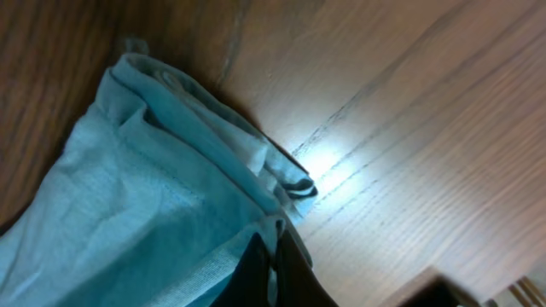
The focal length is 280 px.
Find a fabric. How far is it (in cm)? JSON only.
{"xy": [169, 182], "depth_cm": 13.2}
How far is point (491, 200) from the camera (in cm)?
18.2
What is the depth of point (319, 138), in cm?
14.7
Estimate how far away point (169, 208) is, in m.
0.14
